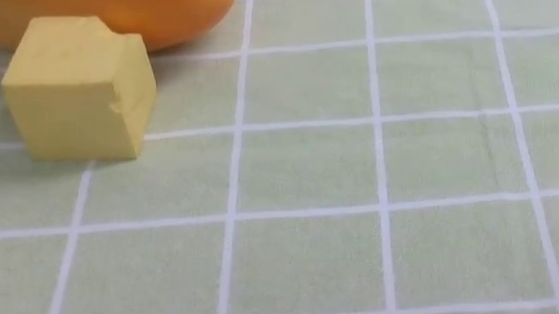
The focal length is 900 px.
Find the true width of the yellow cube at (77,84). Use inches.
2.1 inches
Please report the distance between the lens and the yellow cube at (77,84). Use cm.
29.3 centimetres
